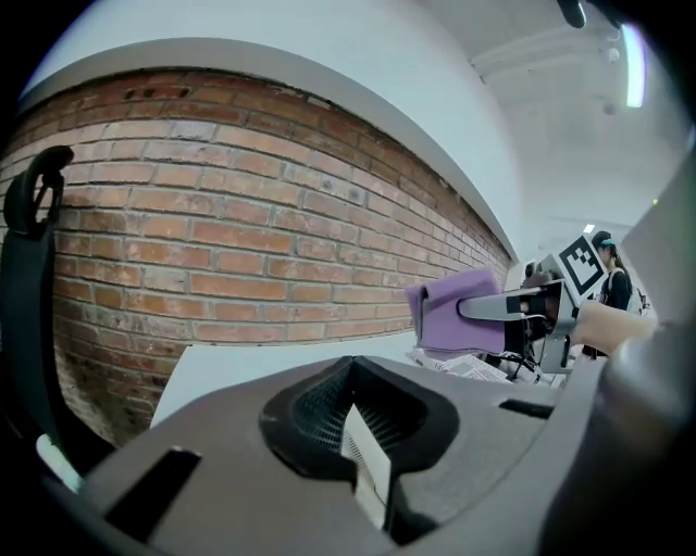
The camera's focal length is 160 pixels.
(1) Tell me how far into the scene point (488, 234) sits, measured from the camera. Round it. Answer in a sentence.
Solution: Point (488, 234) sits 106 centimeters from the camera.
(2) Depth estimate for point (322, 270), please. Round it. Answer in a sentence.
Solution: From the viewpoint of this photo, point (322, 270) is 44 centimeters away.
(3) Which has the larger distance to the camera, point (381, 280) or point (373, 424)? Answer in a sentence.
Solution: Of point (381, 280) and point (373, 424), the one with the larger depth is point (381, 280).
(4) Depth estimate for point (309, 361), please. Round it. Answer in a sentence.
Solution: From the lens, point (309, 361) is about 39 centimeters away.
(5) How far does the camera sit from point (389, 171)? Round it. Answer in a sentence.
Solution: The distance between the lens and point (389, 171) is 49 centimeters.
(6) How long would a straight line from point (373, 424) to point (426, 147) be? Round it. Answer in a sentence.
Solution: distance from point (373, 424) to point (426, 147) is roughly 67 centimeters
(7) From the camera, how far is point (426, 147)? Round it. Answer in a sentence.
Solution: Point (426, 147) lies at roughly 43 centimeters from the camera.
